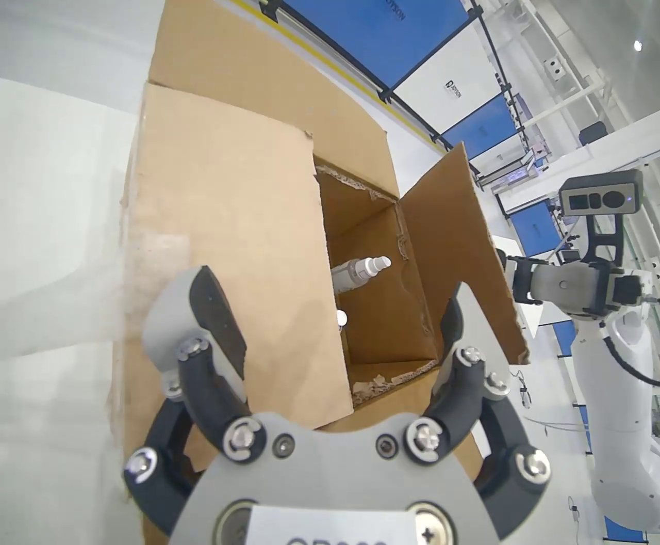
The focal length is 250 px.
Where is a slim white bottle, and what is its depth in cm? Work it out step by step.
Location: (353, 273)
Opposite edges: (355, 258), (365, 283)
Size in pixels = √((365 − 355)² + (283 − 258)²) = 27 px
True size ≈ 3.5 cm
Depth = focal length × true size / size in pixels = 250 × 3.5 / 27 = 32.4 cm
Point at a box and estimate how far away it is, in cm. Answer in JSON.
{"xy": [274, 184], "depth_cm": 19.3}
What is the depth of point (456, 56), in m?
2.304
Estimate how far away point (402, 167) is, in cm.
248.6
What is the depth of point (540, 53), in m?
4.064
